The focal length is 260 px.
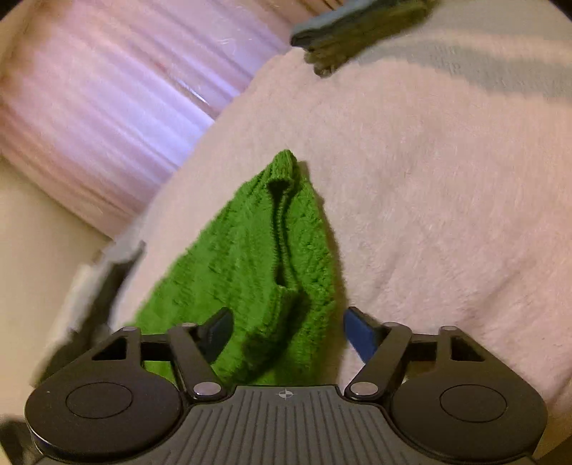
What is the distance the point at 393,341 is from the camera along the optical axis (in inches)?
3.31

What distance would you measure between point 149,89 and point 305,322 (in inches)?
67.07

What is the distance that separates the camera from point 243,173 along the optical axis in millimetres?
468

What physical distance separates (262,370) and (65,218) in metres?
2.231

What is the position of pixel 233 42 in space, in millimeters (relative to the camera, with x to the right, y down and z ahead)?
(-284, -1193, 1160)

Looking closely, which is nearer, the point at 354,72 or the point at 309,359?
the point at 309,359

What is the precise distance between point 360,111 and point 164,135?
61.50 inches

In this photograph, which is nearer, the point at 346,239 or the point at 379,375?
the point at 379,375

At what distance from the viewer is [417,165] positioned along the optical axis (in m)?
0.186

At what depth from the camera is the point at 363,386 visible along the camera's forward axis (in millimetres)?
60

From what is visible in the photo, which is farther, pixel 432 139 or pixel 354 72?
pixel 354 72

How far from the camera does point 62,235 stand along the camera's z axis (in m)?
1.489

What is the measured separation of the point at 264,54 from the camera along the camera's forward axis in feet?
4.063

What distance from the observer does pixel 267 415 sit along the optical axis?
2.03 inches

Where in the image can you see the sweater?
[257,272]

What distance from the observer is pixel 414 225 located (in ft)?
0.542

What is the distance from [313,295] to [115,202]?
6.674 ft

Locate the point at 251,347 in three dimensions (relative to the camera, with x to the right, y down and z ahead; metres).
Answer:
(-0.020, 0.059, 0.161)
